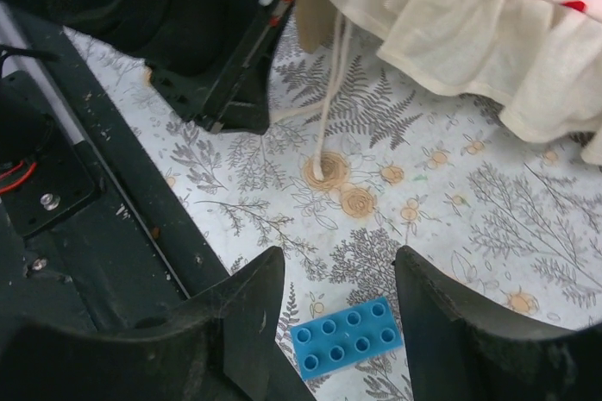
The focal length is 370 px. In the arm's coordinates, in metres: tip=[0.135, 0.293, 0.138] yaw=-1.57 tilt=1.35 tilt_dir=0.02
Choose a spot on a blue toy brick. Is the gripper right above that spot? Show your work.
Blue toy brick: pixel (354, 334)
Spot straight below the gripper: (352, 307)
Error right in the image ~ 0.001 m
Error up in the image ~ -0.016 m
Image right, in the arm's axes = (cos(yaw), sin(yaw)) = (cos(-1.57), sin(-1.57)) = (0.001, -1.000)
Image up, in the arm's axes = (-sin(yaw), cos(yaw)) = (1.000, 0.001)
Move = error right * image right + error up * image up = 0.001 * (0.001, -1.000) + (-0.016) * (1.000, 0.001) = (-0.016, -0.001) m
New position = tip + move = (0.135, 0.293) + (-0.016, -0.001) = (0.119, 0.292) m
Length of the move = sqrt((-0.016)**2 + (-0.001)**2) = 0.016 m
Lined up (within 0.02 m)? 0.016 < 0.02, so yes
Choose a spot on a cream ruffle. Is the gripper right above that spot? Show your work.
Cream ruffle: pixel (513, 49)
Spot straight below the gripper: (352, 307)
Error right in the image ~ 0.118 m
Error up in the image ~ 0.165 m
Image right, in the arm's axes = (cos(yaw), sin(yaw)) = (cos(-1.57), sin(-1.57)) = (0.001, -1.000)
Image up, in the arm's axes = (-sin(yaw), cos(yaw)) = (1.000, 0.001)
Move = error right * image right + error up * image up = 0.118 * (0.001, -1.000) + 0.165 * (1.000, 0.001) = (0.165, -0.118) m
New position = tip + move = (0.135, 0.293) + (0.165, -0.118) = (0.300, 0.175) m
Length of the move = sqrt(0.165**2 + (-0.118)**2) = 0.203 m
Lined up (within 0.02 m)? 0.203 >= 0.02, so no
